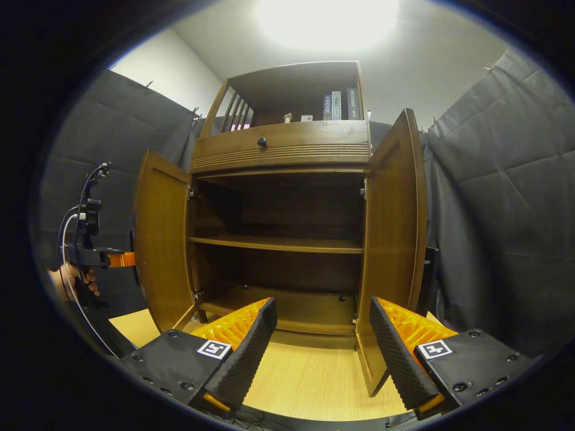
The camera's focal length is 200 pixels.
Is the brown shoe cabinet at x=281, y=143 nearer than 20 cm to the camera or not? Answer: no
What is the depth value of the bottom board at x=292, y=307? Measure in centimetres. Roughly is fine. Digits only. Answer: 62
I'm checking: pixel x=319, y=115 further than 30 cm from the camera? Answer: yes
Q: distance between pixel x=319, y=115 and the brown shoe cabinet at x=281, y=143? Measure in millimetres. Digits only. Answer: 498
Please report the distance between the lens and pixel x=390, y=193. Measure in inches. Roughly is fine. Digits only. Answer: 10
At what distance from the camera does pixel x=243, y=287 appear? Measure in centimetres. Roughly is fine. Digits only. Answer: 79
